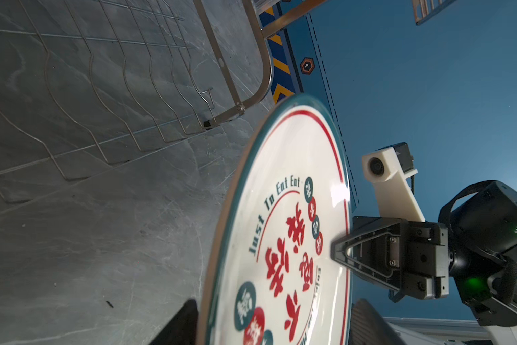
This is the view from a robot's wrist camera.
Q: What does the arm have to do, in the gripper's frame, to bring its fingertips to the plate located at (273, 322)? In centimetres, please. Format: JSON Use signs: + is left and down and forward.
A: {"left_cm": 0.1, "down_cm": 2.6, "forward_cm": 1.4}
